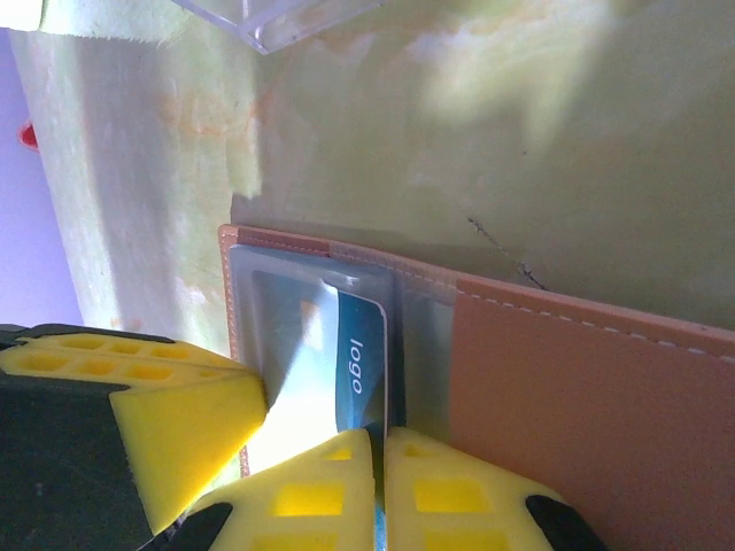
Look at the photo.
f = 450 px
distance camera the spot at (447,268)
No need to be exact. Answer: 8 centimeters.
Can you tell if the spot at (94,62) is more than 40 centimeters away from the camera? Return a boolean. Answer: False
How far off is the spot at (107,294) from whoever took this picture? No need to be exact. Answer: Roughly 35 centimeters from the viewpoint.
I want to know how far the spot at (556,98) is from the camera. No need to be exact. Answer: It's roughly 6 centimeters from the lens.
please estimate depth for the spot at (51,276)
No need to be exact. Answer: Roughly 55 centimeters from the viewpoint.
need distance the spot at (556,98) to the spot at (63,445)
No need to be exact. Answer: Around 11 centimeters, point to point.
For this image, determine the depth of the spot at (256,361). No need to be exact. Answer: The spot at (256,361) sits about 13 centimeters away.
